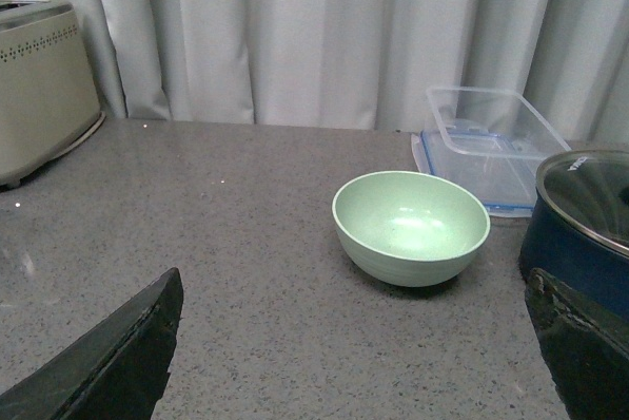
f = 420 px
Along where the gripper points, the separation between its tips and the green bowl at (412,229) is twenty-seven centimetres.
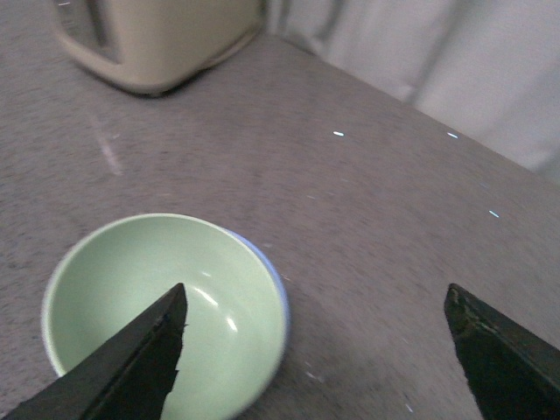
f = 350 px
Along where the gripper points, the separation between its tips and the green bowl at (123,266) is twelve centimetres.
